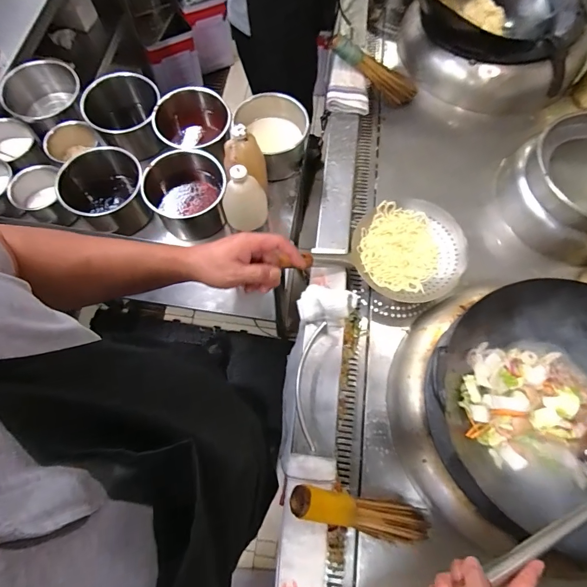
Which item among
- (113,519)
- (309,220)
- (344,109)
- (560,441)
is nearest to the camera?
(113,519)

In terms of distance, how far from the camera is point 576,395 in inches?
26.93

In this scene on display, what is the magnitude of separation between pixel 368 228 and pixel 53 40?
145.6 cm

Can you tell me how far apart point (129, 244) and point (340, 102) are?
31.90 inches

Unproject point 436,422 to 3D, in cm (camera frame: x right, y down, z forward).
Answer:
(26.8, 24.2, 67.9)

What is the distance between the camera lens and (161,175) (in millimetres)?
803

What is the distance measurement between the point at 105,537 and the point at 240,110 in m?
0.894

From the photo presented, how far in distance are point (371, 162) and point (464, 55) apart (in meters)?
0.418

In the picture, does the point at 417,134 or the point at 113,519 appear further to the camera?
the point at 417,134

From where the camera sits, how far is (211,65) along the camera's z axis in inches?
82.66

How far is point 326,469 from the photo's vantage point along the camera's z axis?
0.679 meters

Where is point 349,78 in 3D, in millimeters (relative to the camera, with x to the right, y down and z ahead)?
(164, -623, 1052)

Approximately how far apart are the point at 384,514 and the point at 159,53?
201.5 centimetres

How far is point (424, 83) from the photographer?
1155 millimetres

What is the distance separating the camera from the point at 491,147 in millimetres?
1061

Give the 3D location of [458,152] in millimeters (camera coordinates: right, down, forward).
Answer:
(493, -422, 1082)

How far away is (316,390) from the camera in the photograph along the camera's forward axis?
2.421 feet

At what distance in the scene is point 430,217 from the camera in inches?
34.46

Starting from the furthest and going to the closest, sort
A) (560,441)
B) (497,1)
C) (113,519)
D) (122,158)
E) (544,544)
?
(497,1)
(122,158)
(560,441)
(544,544)
(113,519)

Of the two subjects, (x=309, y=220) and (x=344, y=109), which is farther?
(x=309, y=220)

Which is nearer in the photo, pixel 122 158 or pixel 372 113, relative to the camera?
pixel 122 158

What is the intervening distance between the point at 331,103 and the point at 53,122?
27.59 inches

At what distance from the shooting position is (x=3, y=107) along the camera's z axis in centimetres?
85.5
